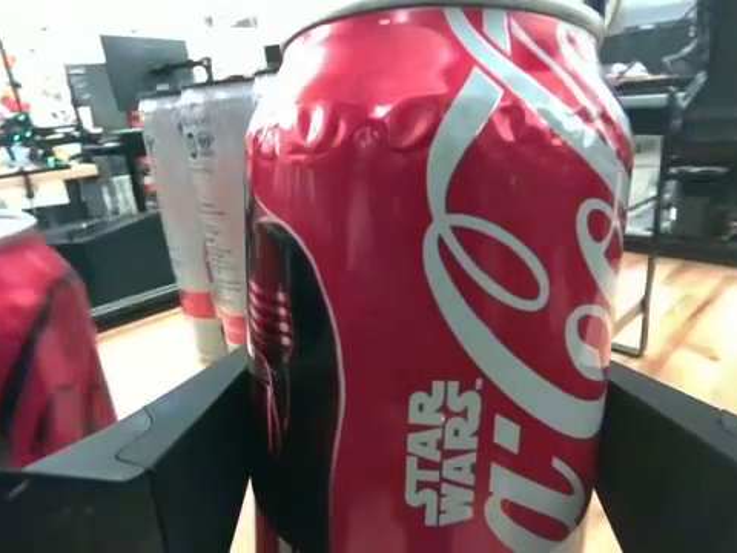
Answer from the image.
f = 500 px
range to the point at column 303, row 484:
3 inches
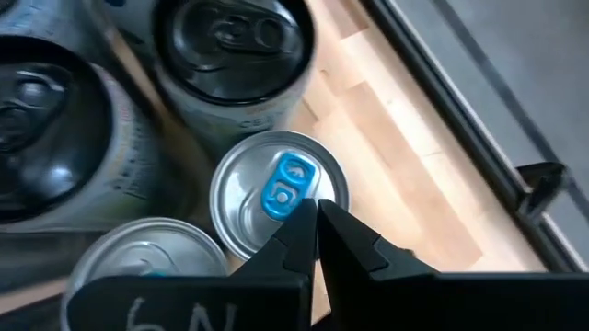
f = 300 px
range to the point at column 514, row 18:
61 inches
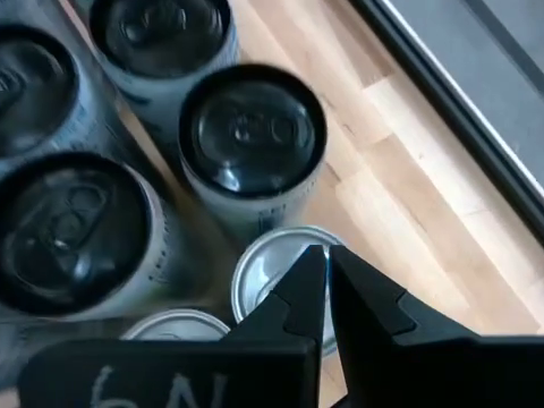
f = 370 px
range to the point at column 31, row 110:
5 inches
